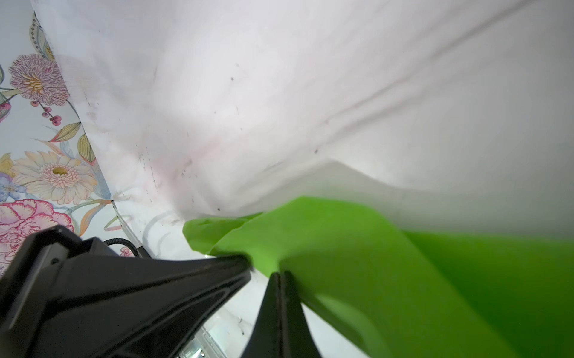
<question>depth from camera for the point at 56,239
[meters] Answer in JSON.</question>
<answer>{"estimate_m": 0.109}</answer>
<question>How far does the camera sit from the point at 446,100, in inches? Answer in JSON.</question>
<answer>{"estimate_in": 1.5}</answer>
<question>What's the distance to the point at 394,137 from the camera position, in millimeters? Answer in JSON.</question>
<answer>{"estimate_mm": 47}</answer>
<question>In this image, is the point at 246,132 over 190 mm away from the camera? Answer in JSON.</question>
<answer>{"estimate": false}</answer>
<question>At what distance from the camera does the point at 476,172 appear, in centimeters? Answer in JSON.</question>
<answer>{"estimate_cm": 4.0}</answer>
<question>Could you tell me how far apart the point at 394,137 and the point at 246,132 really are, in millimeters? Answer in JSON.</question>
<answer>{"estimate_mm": 51}</answer>
